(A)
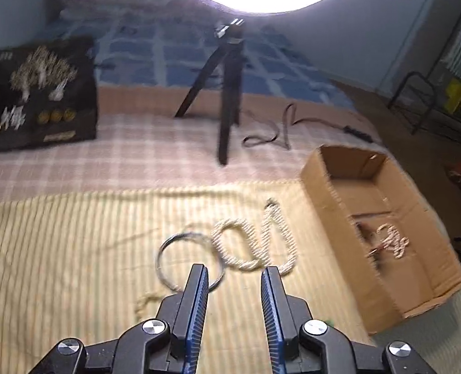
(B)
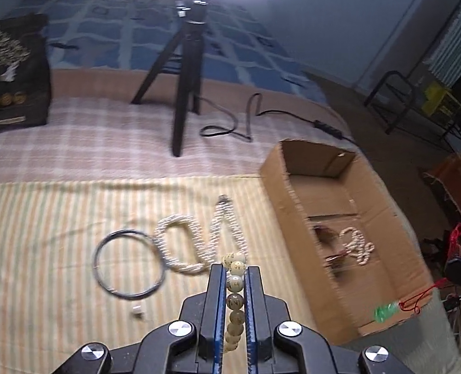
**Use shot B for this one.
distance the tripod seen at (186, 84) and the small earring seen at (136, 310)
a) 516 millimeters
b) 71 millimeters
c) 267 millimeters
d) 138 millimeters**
c) 267 millimeters

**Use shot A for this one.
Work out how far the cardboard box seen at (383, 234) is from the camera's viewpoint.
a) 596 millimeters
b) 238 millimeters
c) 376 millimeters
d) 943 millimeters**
c) 376 millimeters

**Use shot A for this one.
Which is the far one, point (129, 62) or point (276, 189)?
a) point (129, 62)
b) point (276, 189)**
a) point (129, 62)

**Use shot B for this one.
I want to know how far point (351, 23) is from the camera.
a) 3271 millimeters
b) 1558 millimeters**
b) 1558 millimeters

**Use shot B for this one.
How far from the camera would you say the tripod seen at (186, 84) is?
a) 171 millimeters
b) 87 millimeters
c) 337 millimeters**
c) 337 millimeters

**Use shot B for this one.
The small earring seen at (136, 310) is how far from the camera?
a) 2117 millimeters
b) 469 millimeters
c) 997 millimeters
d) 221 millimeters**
d) 221 millimeters

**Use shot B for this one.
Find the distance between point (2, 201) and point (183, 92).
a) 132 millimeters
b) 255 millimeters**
b) 255 millimeters

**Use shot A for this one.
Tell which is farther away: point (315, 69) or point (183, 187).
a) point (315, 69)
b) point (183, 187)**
a) point (315, 69)

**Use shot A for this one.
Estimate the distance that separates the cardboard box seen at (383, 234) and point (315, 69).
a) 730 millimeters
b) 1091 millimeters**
a) 730 millimeters

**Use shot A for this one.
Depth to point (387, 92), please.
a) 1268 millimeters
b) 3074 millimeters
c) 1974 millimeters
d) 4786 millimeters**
c) 1974 millimeters

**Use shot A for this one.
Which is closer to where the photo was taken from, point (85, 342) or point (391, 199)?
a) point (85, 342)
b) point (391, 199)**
a) point (85, 342)

